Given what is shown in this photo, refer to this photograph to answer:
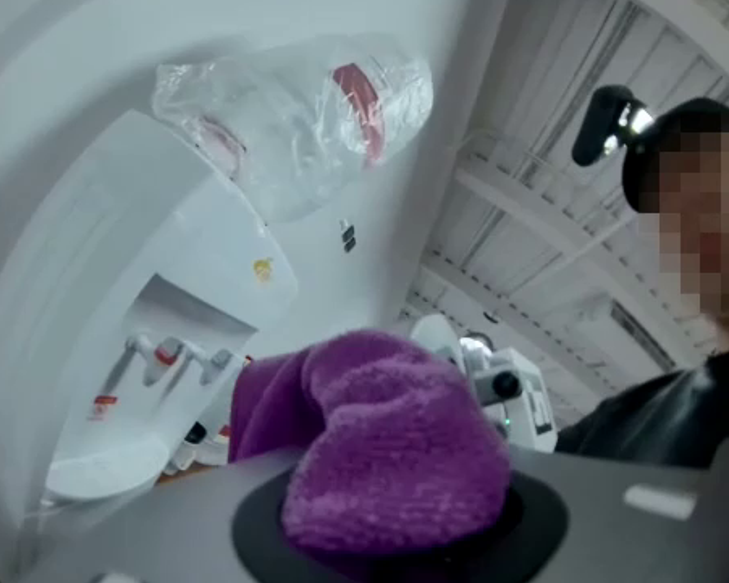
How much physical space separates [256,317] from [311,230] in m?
0.812

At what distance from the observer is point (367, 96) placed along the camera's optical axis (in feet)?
1.032

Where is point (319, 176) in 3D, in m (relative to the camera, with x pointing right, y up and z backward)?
(-0.065, 0.163, -0.330)

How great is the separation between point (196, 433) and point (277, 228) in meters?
0.865

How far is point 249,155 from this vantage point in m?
0.263

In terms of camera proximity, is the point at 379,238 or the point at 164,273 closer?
the point at 164,273

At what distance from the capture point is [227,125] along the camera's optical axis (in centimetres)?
23.1

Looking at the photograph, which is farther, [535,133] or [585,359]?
[585,359]

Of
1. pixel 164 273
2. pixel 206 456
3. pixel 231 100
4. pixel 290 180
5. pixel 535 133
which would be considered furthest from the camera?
pixel 535 133

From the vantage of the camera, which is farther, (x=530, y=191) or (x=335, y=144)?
(x=530, y=191)

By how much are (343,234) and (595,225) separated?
2.139m

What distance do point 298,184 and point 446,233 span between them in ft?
10.090

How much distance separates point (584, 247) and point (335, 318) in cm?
223.2

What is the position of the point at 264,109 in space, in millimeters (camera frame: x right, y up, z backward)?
(-118, 214, -241)

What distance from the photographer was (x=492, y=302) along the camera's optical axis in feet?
10.812

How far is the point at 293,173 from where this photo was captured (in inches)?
11.67

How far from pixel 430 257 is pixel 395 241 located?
1577 millimetres

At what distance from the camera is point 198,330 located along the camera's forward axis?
11.59 inches

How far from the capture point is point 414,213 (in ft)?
7.030

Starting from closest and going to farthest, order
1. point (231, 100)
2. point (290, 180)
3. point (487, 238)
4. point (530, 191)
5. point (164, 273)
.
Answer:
point (164, 273) → point (231, 100) → point (290, 180) → point (530, 191) → point (487, 238)

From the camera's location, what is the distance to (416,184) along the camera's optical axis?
1.761 m

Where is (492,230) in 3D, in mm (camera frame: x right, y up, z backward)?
(1429, 712, -2521)

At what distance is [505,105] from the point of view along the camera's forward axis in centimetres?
146.3
